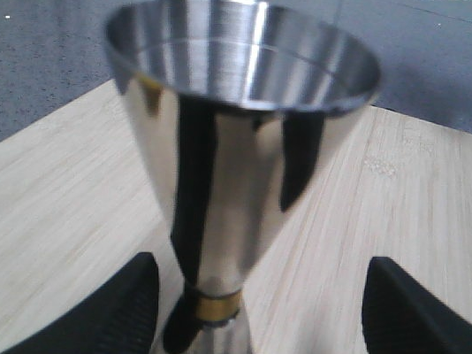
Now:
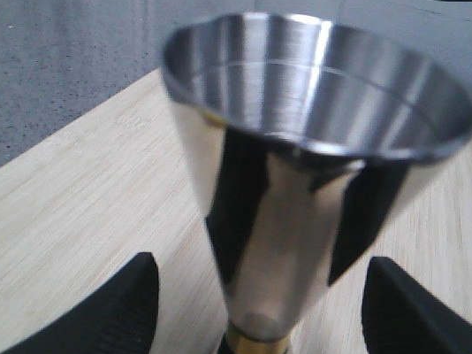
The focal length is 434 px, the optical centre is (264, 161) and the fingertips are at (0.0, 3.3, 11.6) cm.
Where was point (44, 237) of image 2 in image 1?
[28, 214]
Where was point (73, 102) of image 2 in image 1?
[64, 90]
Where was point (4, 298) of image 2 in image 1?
out of view
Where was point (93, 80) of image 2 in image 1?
[85, 70]
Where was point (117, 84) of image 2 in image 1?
[108, 74]
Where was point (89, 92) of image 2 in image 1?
[81, 81]
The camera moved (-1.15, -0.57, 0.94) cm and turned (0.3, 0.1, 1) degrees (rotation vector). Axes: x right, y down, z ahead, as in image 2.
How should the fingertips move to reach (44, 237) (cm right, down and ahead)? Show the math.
Match in image 1: (28, 214)
Lens distortion: small
Without the rotation = (28, 214) rotated by (-0.3, -0.1, -1) degrees = (28, 220)
Shift in y = 220 - 237 = -17 px
Pixels from centre = 220 - 161 = 59 px
Depth = (focal length * move down - pixels from centre * move ahead) / shift = (434 * (-0.57) - 59 * 0.94) / (-17) = (-247.38 - 55.46) / (-17) = -302.84 / (-17) = 17.8 cm
Right of the camera = (x - centre x) * depth / focal length = (44 - 264) * 17.8 / 434 = -9.0 cm
Down from the camera = (y - centre y) * depth / focal length = (237 - 161) * 17.8 / 434 = 3.1 cm
Offset = (right, down, depth) - fingertips = (-9.0, 3.1, 17.8) - (0.0, 3.3, 11.6) = (-9.0, -0.2, 6.2) cm
If I closed now, would that point be between the fingertips? no
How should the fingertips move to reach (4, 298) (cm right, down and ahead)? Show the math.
Match in image 1: out of view, so can't triangulate
Estimated depth: about 14.6 cm
Right of the camera = (x - centre x) * depth / focal length = (4 - 264) * 14.6 / 434 = -8.7 cm
Down from the camera = (y - centre y) * depth / focal length = (298 - 161) * 14.6 / 434 = 4.6 cm
Offset = (right, down, depth) - fingertips = (-8.7, 4.6, 14.6) - (0.0, 3.3, 11.6) = (-8.7, 1.3, 3.0) cm
If I closed now, would that point be between the fingertips? no
